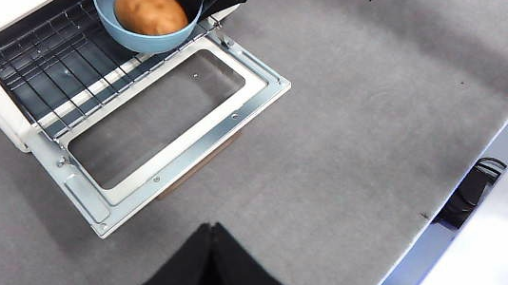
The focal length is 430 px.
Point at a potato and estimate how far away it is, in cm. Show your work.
Location: (147, 9)
Edge pixels: (114, 8), (182, 8)
Size in pixels = 182 - 114 = 68 px
Physical size ≈ 7.7 cm
Depth = focal length · physical size / size in pixels = 430 · 7.7 / 68 = 48.7 cm
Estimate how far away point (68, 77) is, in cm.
54.2
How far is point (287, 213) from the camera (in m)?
0.505
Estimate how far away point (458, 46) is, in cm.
61.4
